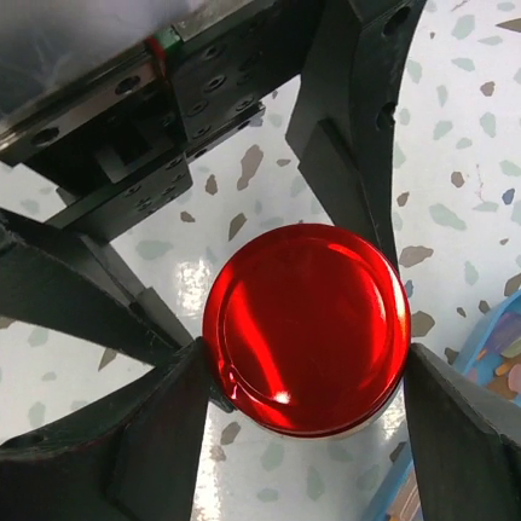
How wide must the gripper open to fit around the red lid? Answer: roughly 0.060 metres
